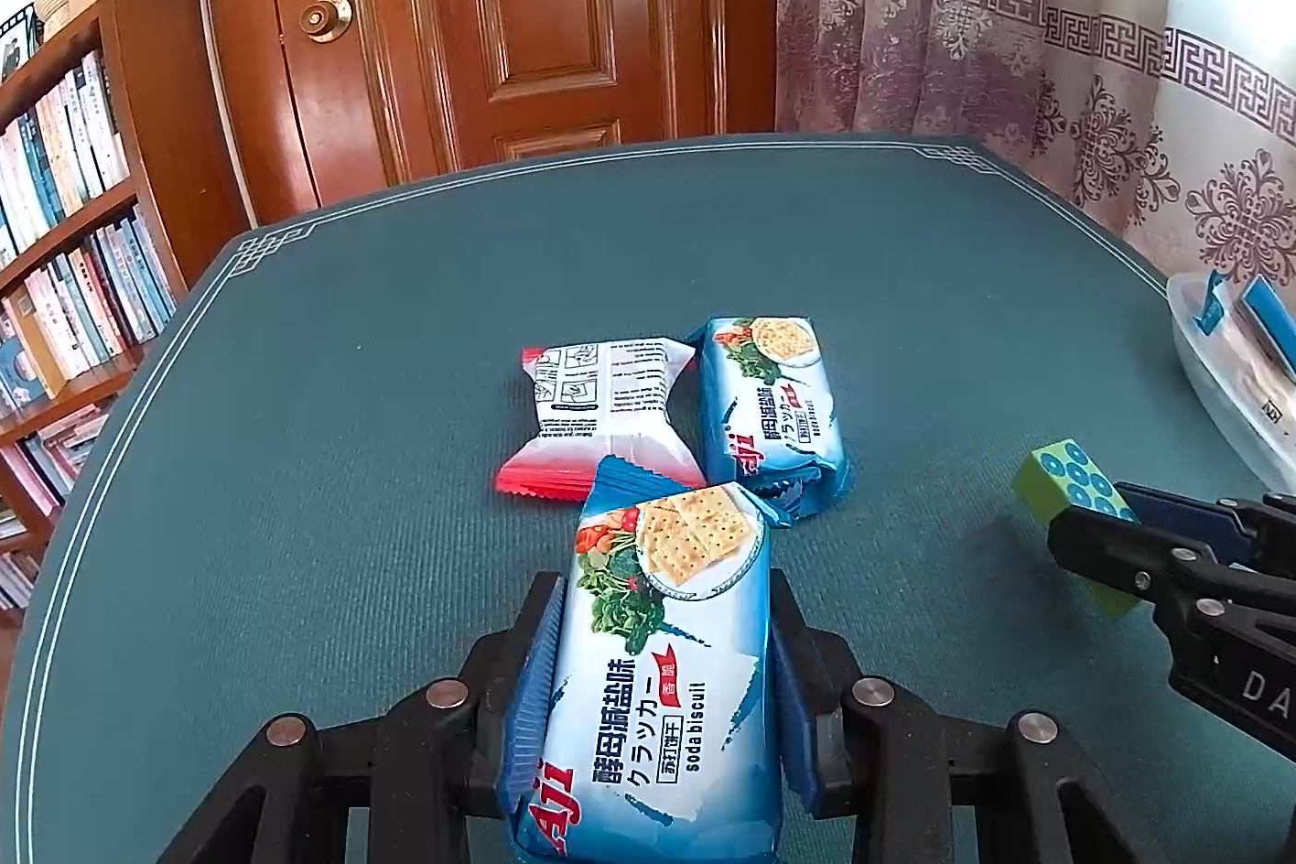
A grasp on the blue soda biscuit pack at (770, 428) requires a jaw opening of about 4 centimeters.
